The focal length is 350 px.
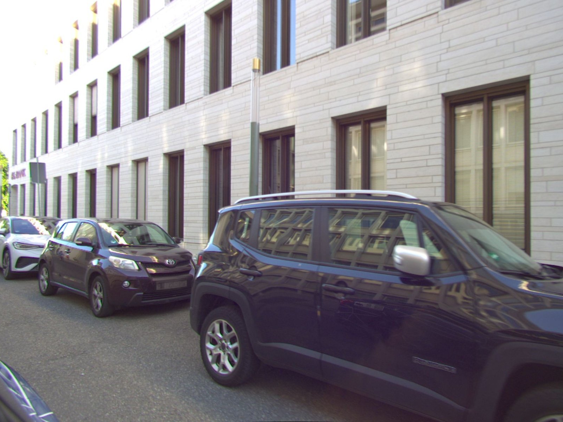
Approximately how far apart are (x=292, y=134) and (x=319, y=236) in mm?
6607

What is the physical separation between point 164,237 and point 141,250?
3.84ft

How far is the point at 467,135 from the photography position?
6.30 meters

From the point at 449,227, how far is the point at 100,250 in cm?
527

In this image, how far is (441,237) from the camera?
7.09ft

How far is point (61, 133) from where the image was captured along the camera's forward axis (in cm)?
2091

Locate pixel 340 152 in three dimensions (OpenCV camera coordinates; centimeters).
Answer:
(135, -129, 792)

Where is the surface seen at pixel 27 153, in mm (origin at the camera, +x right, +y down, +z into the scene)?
(-17039, -3768, 24349)

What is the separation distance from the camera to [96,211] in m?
16.5

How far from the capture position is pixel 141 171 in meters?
14.1

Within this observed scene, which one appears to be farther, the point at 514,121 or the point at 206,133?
the point at 206,133

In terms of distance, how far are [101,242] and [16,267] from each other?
15.0 ft

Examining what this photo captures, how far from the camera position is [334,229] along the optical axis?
8.32 feet

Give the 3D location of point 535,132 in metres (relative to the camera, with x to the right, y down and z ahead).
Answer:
(3.90, -1.18, 5.23)

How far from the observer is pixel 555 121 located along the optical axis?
16.6 feet

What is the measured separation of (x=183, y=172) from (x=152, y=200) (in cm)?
220

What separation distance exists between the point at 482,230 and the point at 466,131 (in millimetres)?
4921

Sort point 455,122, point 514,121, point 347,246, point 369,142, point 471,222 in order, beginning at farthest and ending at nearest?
point 369,142, point 455,122, point 514,121, point 347,246, point 471,222

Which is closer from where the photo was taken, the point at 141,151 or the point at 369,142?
the point at 369,142

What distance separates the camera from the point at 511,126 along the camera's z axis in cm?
579

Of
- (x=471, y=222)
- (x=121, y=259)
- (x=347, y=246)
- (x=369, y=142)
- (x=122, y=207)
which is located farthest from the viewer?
(x=122, y=207)

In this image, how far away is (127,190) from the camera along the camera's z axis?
1439cm

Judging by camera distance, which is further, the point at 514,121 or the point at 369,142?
the point at 369,142
